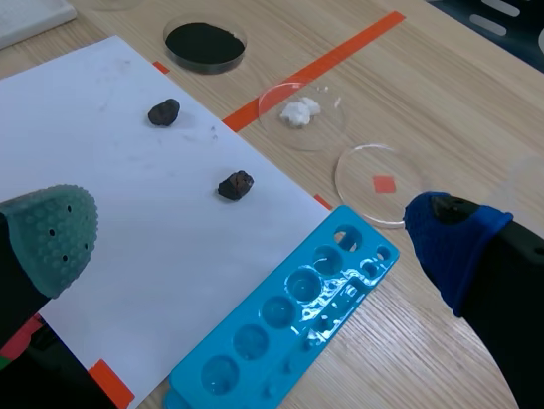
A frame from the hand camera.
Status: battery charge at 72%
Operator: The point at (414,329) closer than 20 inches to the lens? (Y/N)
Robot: Y
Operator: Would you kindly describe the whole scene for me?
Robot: A wooden table holds a white sheet of paper with two dark, rock-like lumps on it, beside a shiny blue rack with round holes. Several clear round dishes sit nearby, one with a black substance and another with white, fluffy-looking pieces. Strips of orange-red tape mark the table, and two gripper fingers, one teal and one dark blue, reach in from the sides.
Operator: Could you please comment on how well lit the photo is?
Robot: The scene is evenly and adequately lit, with some bright reflections on shiny surfaces.
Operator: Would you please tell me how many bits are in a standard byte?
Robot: Eight bits
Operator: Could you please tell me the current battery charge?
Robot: 72%
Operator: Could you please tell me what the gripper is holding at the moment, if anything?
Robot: Nothing; it appears empty.
